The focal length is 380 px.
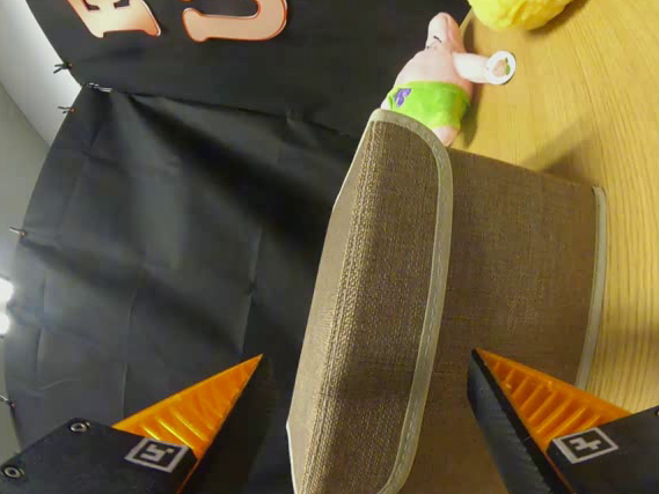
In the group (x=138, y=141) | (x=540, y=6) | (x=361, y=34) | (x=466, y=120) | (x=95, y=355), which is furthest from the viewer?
(x=138, y=141)

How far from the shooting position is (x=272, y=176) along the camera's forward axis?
3.699ft

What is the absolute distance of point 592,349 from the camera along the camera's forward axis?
0.203m

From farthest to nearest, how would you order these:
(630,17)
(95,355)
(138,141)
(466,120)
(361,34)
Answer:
1. (138,141)
2. (95,355)
3. (361,34)
4. (466,120)
5. (630,17)

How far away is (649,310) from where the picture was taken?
0.557 ft

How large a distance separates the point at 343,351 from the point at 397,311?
33mm

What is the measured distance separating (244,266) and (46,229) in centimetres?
81.0

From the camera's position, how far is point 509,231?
202mm

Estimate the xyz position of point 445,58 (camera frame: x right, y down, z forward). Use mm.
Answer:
(158, -299, 448)

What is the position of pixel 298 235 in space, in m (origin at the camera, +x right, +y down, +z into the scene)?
(-0.091, -0.037, 1.099)

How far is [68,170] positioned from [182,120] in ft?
1.696

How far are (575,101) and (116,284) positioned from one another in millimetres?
1257

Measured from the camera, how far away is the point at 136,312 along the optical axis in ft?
3.491

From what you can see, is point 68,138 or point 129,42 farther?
point 68,138

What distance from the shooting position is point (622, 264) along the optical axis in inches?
7.93

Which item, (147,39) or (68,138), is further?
(68,138)

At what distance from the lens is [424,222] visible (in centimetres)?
18.2

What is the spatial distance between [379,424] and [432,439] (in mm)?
41

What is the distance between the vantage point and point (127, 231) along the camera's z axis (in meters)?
1.118

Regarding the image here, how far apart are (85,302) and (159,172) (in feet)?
1.845

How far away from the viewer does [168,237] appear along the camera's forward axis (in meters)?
1.111

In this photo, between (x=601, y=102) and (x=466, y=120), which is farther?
(x=466, y=120)

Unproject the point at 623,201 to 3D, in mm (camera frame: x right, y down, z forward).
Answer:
(204, -29, 206)
